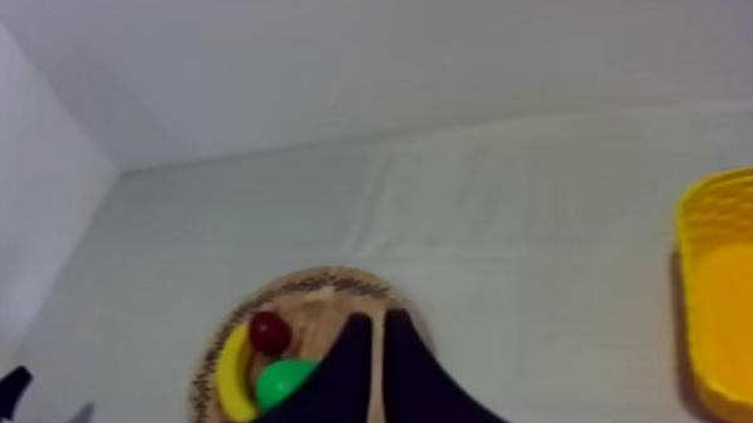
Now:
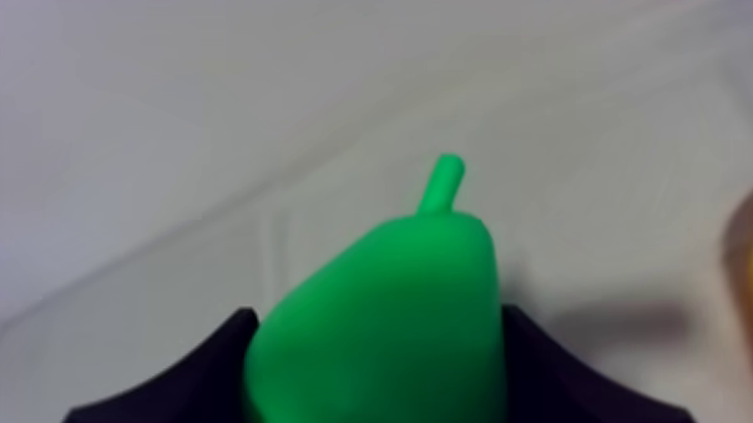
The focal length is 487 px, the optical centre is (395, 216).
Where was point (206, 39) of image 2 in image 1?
[390, 9]
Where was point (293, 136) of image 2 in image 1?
[422, 96]
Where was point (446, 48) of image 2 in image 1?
[539, 68]
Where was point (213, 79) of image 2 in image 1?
[386, 37]
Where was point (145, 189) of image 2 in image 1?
[307, 97]
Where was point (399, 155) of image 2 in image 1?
[488, 131]
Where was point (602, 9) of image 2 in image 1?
[653, 73]
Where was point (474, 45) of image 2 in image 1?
[558, 72]
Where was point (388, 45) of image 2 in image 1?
[501, 53]
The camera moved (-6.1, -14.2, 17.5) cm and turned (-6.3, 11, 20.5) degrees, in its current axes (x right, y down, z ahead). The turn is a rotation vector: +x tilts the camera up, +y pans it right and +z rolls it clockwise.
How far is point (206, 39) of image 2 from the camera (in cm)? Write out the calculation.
Same point in image 1: (390, 9)
Lens distortion: too large to triangulate
Depth ~ 35.2 cm
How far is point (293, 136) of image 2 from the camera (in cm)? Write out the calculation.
Same point in image 1: (422, 96)
Lens distortion: small
Corrected for the turn = (422, 96) rotated by (6.3, -11, -20.5) degrees = (273, 51)
Disparity in y = 51 - 136 = -85 px
Pixels from centre = 51 - 216 = -165 px
Depth = (focal length * move down - pixels from centre * move ahead) / disparity = (487 * (-14.2) - (-165) * 17.5) / (-85) = (-6915.4 - (-2887.5)) / (-85) = -4027.9 / (-85) = 47.4 cm
